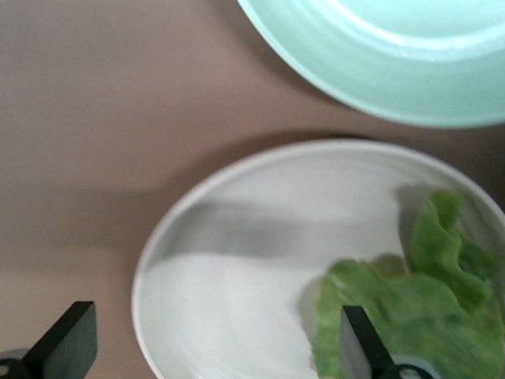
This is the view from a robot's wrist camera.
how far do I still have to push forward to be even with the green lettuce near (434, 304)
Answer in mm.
About 39 millimeters.
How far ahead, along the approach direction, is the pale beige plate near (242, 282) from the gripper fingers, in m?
0.061 meters or so.
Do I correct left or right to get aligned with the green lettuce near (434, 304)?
Right, judging by the image.
